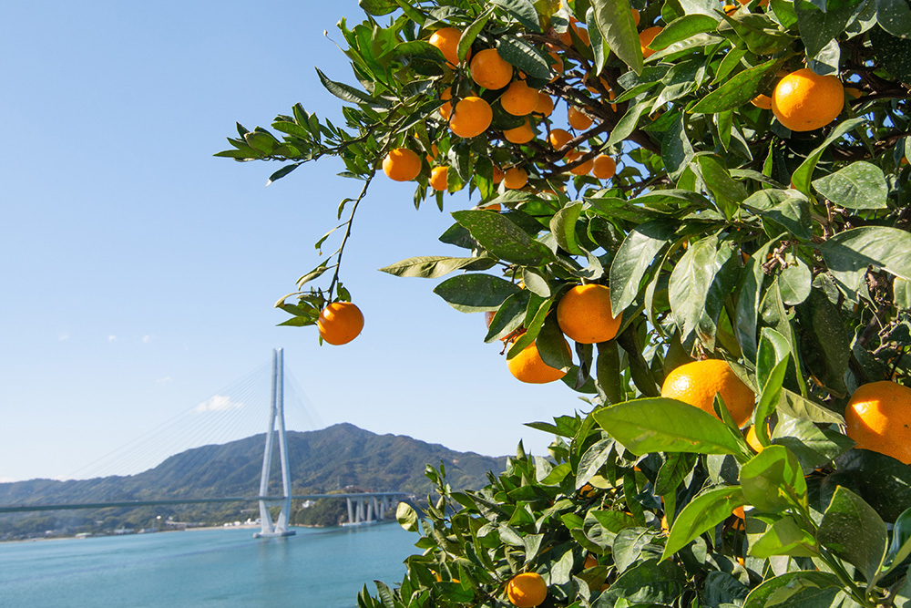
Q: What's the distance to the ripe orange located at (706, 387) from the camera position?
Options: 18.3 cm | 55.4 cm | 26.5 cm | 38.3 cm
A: 55.4 cm
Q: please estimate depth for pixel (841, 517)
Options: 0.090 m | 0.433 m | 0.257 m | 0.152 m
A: 0.433 m
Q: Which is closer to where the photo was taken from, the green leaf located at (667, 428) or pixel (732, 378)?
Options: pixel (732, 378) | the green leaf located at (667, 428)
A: the green leaf located at (667, 428)
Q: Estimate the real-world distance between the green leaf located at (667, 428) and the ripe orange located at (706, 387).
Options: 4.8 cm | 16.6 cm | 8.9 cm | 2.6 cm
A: 16.6 cm
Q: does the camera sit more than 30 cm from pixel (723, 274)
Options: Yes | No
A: Yes
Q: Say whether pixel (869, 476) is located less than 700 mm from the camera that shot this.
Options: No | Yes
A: Yes
